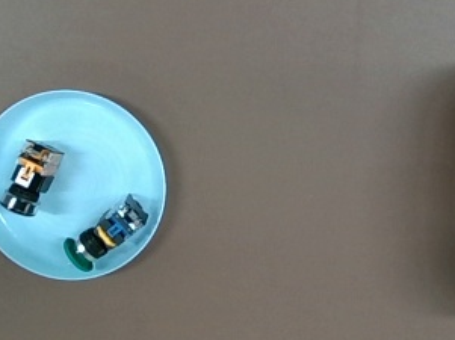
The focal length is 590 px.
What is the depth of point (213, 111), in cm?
56.7
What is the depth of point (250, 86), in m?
0.564
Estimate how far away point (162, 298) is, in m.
0.590
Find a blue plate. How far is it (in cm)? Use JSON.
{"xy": [111, 160], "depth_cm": 57.3}
